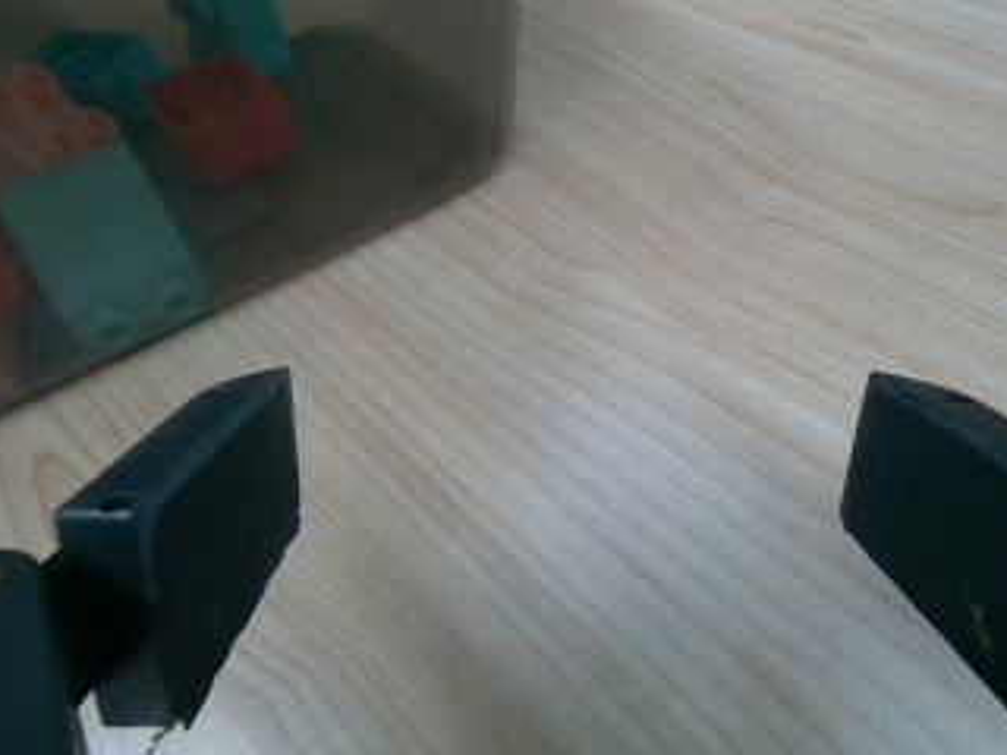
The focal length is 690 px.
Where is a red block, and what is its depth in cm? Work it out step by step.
Location: (218, 105)
Opposite edges: (198, 64), (245, 171)
Size in the image = sqrt((245 - 198)^2 + (171 - 64)^2) = 117 px
Real size ≈ 2.4 cm
Depth = focal length * real size / size in the image = 690 * 2.4 / 117 = 14.2 cm
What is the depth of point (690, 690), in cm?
11.8
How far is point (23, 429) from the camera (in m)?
0.159
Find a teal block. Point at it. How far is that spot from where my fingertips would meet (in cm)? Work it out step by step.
Where the fingertips would meet: at (556, 416), depth ≈ 11.2 cm
Teal block: at (83, 215), depth ≈ 14.3 cm
Forward = object depth - fingertip depth = 14.3 - 11.2 = 3.1 cm
Right of the fingertips ≈ -9.7 cm
Down from the fingertips ≈ -4.0 cm
Distance = sqrt(forward^2 + right^2 + down^2) = sqrt(3.1^2 + (-9.7)^2 + (-4.0)^2) = 10.9 cm
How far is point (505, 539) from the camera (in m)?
0.136
